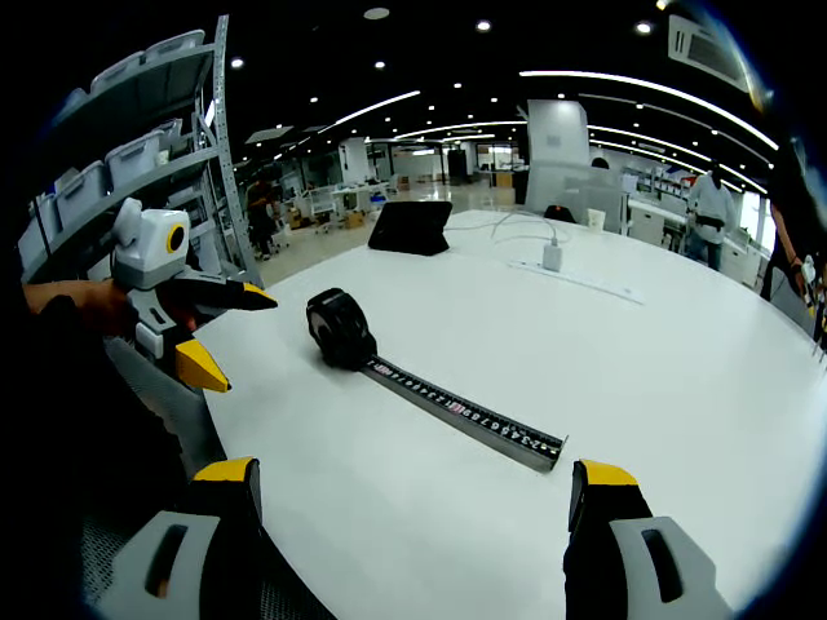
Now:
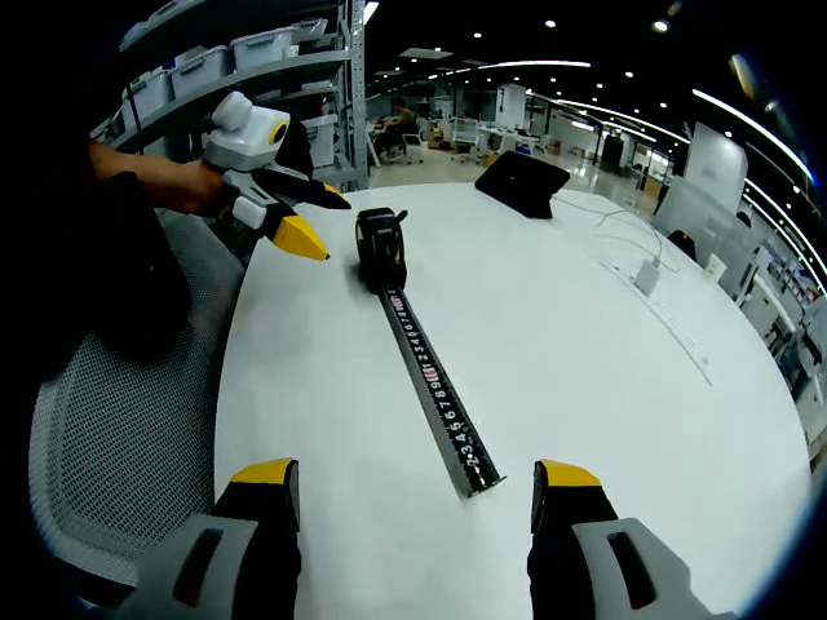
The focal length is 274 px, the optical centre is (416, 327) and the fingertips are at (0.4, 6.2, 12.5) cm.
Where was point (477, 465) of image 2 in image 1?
[541, 444]
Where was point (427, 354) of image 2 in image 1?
[441, 395]
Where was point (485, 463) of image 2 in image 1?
[545, 439]
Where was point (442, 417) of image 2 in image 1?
[492, 430]
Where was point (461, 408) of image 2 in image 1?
[499, 416]
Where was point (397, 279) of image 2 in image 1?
[368, 350]
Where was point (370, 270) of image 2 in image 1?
[342, 351]
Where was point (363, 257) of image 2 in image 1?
[325, 344]
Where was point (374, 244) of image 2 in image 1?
[341, 324]
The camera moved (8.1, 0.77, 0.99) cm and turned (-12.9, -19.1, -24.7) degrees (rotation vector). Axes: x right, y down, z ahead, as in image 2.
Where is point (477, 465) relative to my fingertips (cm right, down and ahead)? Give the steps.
Same point in image 1: (541, 444)
Lens distortion: large, but it has little effect on this depth
Corrected for the turn = (541, 444) rotated by (12.9, 19.1, 24.7) degrees = (593, 457)
Disparity in x = 593 − 477 = 116 px
Pixels from centre = 593 − 416 = 177 px
Depth = (focal length × move right − pixels from centre × move ahead) ÷ disparity = (274 × 8.1 − 177 × 0.99) ÷ 116 = (2219.4 − 175.23) ÷ 116 = 2044.17 ÷ 116 = 17.6 cm
Right of the camera ≈ 4.4 cm
Down from the camera ≈ 9.9 cm
From the fingertips = (right, down, depth) − fingertips = (4.4, 9.9, 17.6) − (0.4, 6.2, 12.5) = (4.0, 3.7, 5.1) cm
Between the fingers? no
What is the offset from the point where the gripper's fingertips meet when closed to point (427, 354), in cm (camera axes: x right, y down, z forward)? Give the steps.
Same point in image 1: (441, 395)
Lens distortion: small
Corrected for the turn = (441, 395) rotated by (12.9, 19.1, 24.7) degrees = (515, 360)
Disparity in x = 515 − 427 = 88 px
Pixels from centre = 515 − 416 = 99 px
Depth = (focal length × move right − pixels from centre × move ahead) ÷ disparity = (274 × 8.1 − 99 × 0.99) ÷ 88 = (2219.4 − 98.01) ÷ 88 = 2121.39 ÷ 88 = 24.1 cm
Right of the camera = (x − centre x) × depth ÷ focal length = (427 − 416) × 24.1 ÷ 274 = 1.0 cm
Down from the camera = (y − centre y) × depth ÷ focal length = (354 − 327) × 24.1 ÷ 274 = 2.4 cm
From the fingertips = (right, down, depth) − fingertips = (1.0, 2.4, 24.1) − (0.4, 6.2, 12.5) = (0.6, -3.8, 11.6) cm
Between the fingers? no
